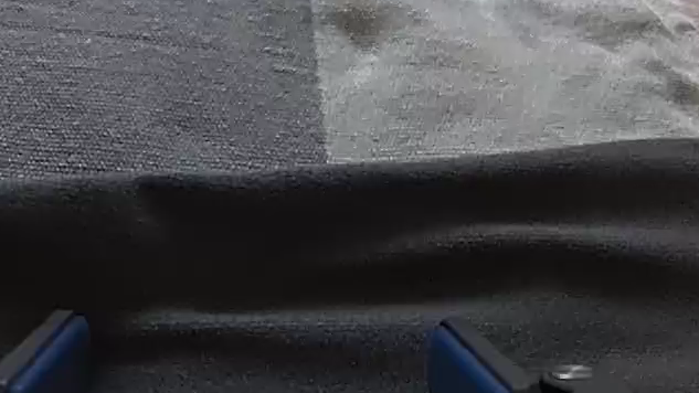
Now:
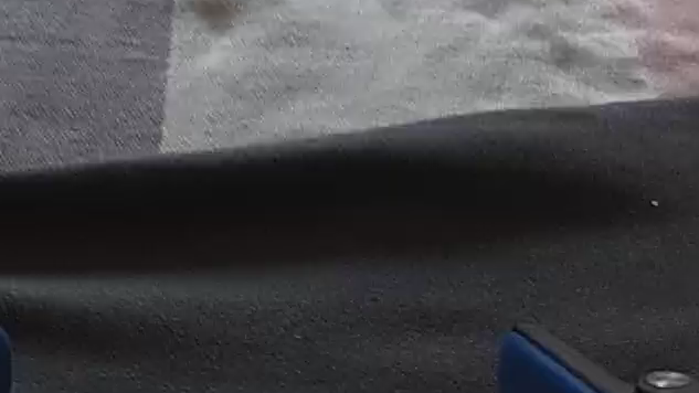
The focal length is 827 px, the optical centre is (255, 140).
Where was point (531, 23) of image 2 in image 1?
[648, 57]
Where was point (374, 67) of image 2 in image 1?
[521, 94]
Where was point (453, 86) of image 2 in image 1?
[593, 116]
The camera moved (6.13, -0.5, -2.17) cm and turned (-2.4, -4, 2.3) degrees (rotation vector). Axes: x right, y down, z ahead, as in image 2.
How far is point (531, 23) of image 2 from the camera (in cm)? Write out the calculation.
Same point in image 1: (648, 57)
Lens distortion: too large to triangulate
Depth by eye ~ 28.9 cm
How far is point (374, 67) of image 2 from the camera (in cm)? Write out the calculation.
Same point in image 1: (521, 94)
Lens distortion: too large to triangulate
Depth by eye ~ 26.4 cm
